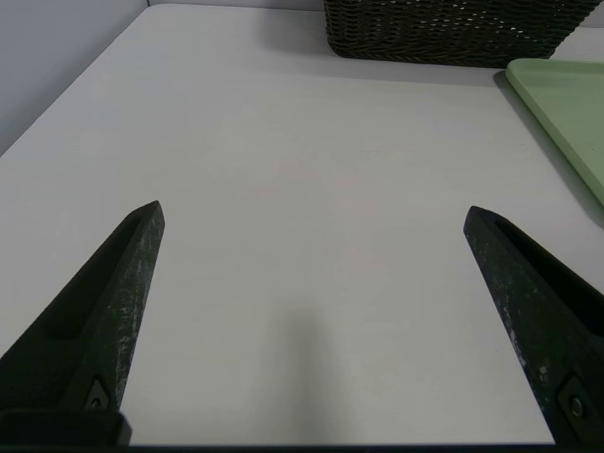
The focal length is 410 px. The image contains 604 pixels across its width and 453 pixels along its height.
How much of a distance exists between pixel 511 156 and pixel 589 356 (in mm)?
286

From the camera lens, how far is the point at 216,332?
0.20 meters

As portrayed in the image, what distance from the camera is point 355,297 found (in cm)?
21.6

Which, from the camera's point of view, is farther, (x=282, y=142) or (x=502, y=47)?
(x=502, y=47)

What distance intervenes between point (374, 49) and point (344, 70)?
42 mm

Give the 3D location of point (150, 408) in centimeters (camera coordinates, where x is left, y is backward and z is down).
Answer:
(6.4, -16.6, 7.7)

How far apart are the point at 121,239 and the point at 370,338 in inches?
5.43

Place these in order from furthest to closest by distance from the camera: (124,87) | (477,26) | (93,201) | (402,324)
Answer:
(477,26) > (124,87) > (93,201) > (402,324)

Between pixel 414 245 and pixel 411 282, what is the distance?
0.03 metres

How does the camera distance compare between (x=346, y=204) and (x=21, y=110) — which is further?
(x=21, y=110)

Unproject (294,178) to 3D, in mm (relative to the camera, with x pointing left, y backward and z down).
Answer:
(6, -286, -34)

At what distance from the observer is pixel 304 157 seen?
1.005ft

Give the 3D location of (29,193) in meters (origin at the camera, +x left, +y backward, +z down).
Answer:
(0.180, -0.257, -0.022)

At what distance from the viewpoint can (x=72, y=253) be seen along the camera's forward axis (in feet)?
0.73

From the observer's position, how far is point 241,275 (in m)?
0.22

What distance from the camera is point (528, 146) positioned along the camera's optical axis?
0.34 m

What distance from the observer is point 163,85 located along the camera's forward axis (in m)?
0.38

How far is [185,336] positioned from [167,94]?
254 millimetres

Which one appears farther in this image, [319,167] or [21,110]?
[21,110]

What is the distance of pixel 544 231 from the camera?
264 millimetres

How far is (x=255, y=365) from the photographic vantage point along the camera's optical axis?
0.605 feet

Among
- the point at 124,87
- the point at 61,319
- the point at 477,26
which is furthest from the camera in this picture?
the point at 477,26

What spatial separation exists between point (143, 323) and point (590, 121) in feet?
1.30
